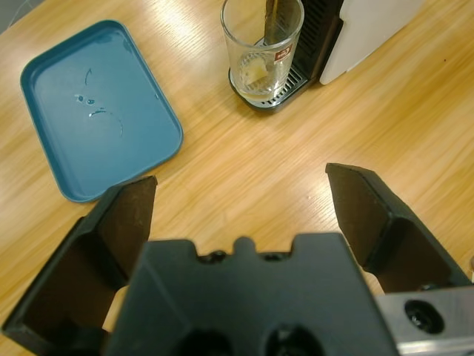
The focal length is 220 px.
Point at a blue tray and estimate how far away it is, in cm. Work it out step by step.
Location: (107, 125)
Edges: (40, 141), (154, 79)
Apparent size = √((154 − 40)² + (141 − 79)²) = 130 px
Physical size ≈ 17.2 cm
Depth = focal length × physical size ÷ apparent size = 220 × 17.2 ÷ 130 = 29.1 cm
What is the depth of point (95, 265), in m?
0.076
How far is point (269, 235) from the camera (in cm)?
26.3
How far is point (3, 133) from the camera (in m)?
0.300
